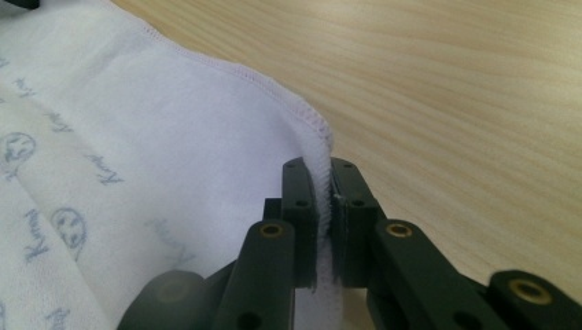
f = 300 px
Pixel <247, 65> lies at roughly 0.16 meters from the camera.
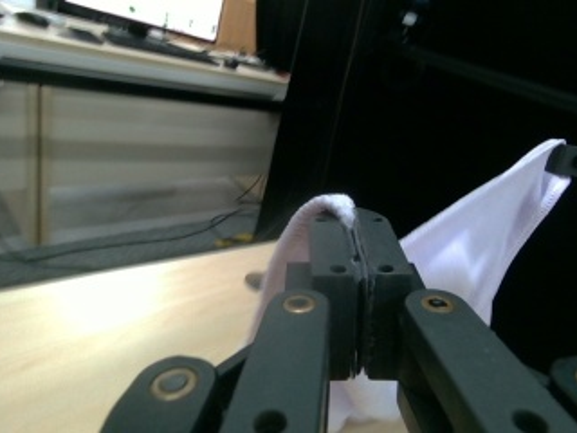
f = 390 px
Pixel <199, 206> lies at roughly 2.09 meters from the camera.
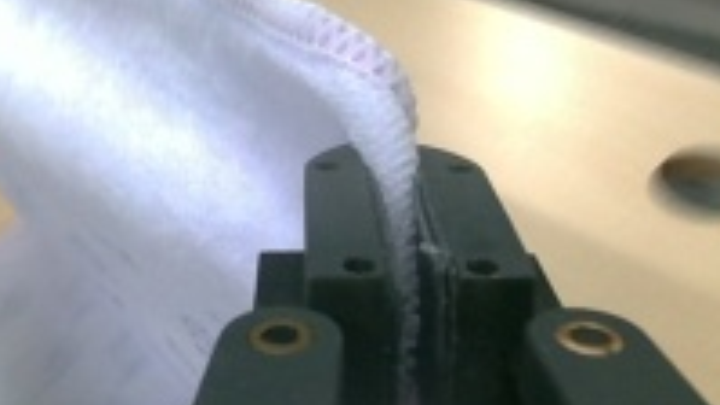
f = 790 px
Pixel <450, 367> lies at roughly 0.08 meters from the camera.
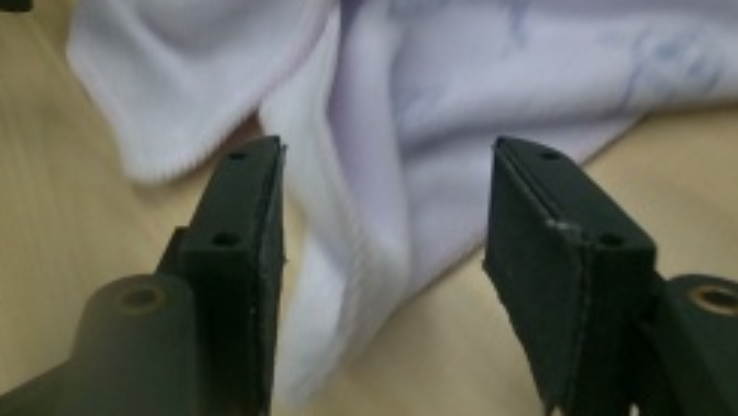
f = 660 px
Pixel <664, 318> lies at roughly 0.07 meters from the camera.
